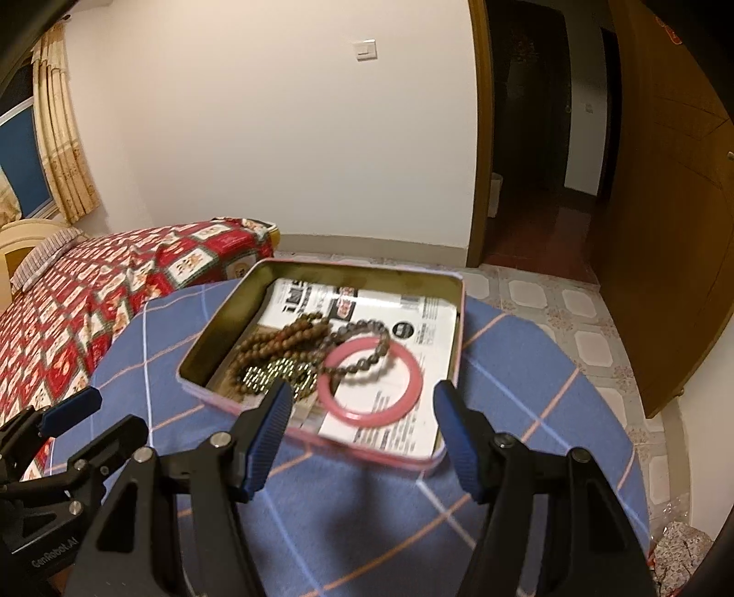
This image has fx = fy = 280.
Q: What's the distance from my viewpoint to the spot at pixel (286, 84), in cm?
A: About 93.0 cm.
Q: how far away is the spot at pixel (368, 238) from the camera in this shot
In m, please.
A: Estimated at 1.408 m.
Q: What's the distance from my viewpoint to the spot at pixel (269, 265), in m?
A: Around 0.269 m.
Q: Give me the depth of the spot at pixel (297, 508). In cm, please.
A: Looks like 14.5 cm.
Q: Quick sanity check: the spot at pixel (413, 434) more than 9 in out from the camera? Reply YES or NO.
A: NO
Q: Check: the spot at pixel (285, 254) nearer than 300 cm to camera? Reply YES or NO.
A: YES
